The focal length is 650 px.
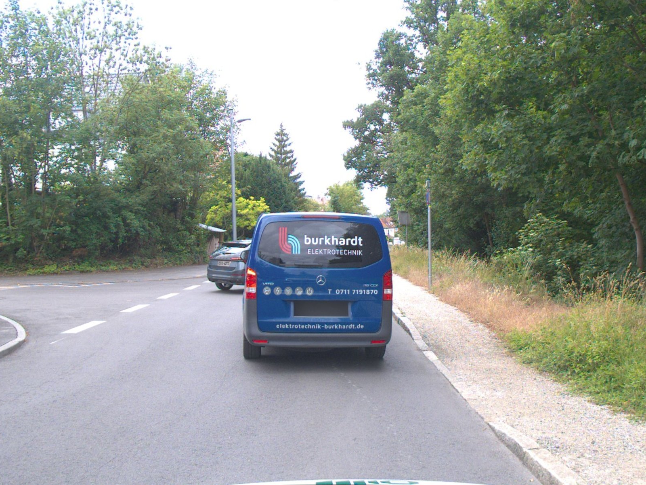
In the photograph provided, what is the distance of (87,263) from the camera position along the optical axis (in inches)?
1047

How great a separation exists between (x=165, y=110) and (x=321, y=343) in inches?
991

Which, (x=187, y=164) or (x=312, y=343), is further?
(x=187, y=164)

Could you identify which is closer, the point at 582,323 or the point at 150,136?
the point at 582,323

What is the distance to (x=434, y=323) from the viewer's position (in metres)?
11.4

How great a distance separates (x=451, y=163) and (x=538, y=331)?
45.6 ft

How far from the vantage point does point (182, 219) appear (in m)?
37.3

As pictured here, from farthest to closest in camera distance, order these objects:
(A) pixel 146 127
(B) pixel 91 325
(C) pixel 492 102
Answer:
(A) pixel 146 127 → (C) pixel 492 102 → (B) pixel 91 325

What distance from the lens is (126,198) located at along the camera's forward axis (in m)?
28.4

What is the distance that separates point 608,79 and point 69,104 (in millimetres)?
19387

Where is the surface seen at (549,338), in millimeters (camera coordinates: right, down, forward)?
(2928, 1183, 8385)

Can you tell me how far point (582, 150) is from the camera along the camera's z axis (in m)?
12.3

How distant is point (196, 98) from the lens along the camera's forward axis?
3357cm

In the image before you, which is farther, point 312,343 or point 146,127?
point 146,127

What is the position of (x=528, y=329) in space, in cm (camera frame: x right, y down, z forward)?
(309, 124, 975)

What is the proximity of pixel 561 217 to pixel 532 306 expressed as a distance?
12.3 metres

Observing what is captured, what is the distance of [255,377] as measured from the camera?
7.40 metres

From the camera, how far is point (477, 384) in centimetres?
703

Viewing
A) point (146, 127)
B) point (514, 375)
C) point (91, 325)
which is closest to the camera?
point (514, 375)

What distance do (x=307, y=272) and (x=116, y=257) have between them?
2282 centimetres

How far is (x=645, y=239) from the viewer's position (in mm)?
14769

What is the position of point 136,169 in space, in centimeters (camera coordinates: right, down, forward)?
(-873, -325, 3069)

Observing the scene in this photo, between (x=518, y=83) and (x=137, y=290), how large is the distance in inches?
472
